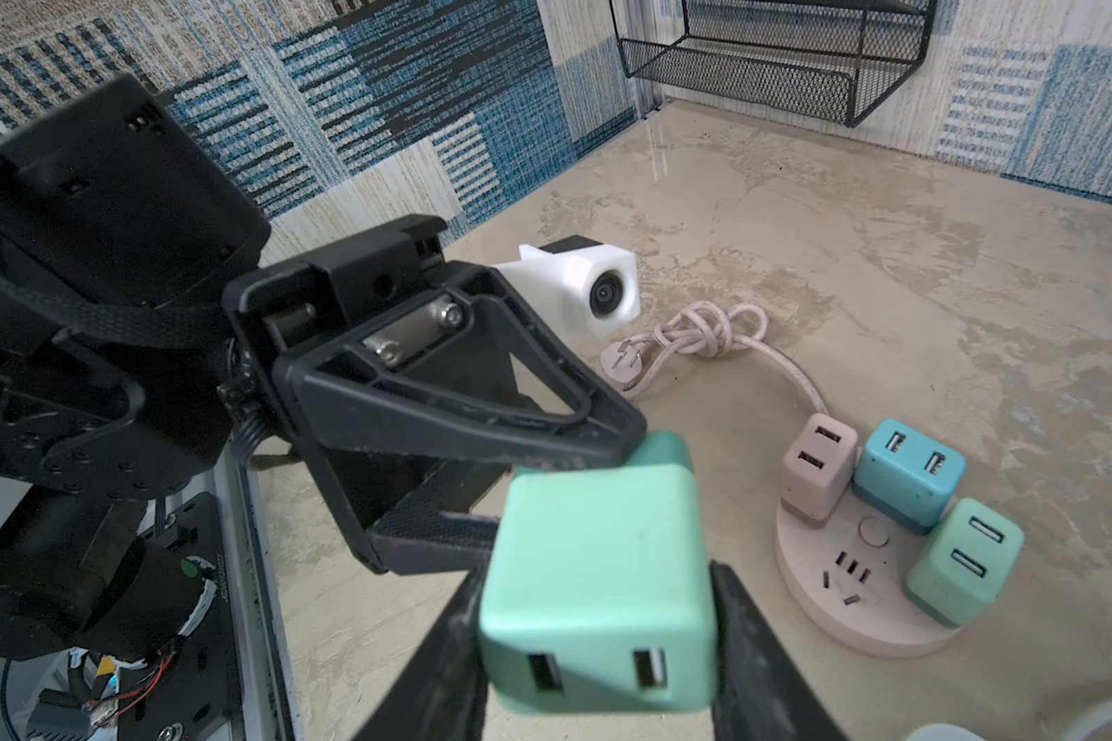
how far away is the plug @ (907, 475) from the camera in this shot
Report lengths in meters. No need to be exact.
0.23 meters
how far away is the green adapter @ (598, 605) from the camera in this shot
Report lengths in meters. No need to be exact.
0.08 meters
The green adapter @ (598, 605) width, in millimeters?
39 millimeters
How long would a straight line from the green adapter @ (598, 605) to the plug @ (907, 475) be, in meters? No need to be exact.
0.22 meters
